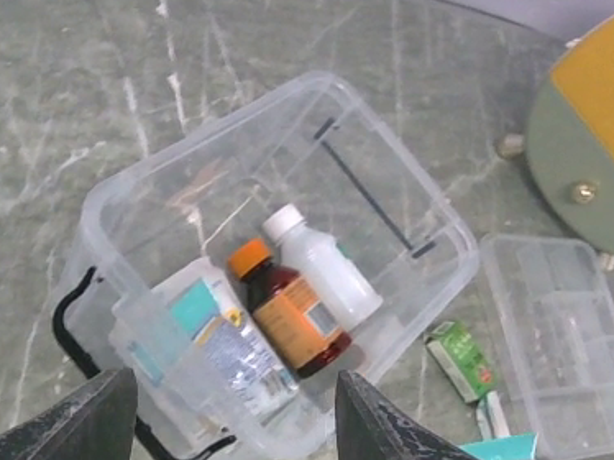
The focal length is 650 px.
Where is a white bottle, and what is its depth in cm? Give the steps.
Pixel: (311, 250)
Endpoints: (273, 214), (368, 314)
Size in pixels = √((368 − 273)² + (314 − 214)²) = 138 px
True size ≈ 9.9 cm
Distance from the camera = focal length × true size ÷ size in pixels = 650 × 9.9 ÷ 138 = 46.6 cm
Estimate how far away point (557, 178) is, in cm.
62.7
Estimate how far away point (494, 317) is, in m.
0.58
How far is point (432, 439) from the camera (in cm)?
10.1
